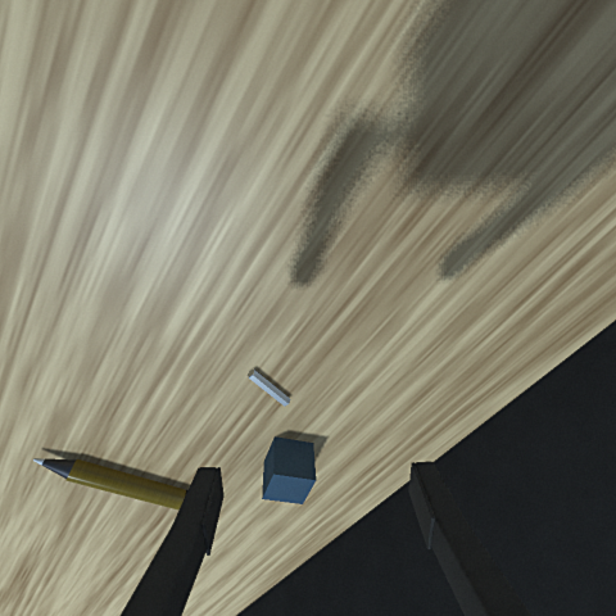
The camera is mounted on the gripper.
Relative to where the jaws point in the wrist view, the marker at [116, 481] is 10.9 cm down.
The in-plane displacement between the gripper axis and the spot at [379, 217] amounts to 3.4 cm right and 8.0 cm up.
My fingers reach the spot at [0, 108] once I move 12.6 cm left, 12.6 cm up and 6.9 cm forward.
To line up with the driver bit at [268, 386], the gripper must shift left.
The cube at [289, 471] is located 12.9 cm from the end effector's fingertips.
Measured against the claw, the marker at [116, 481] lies left.
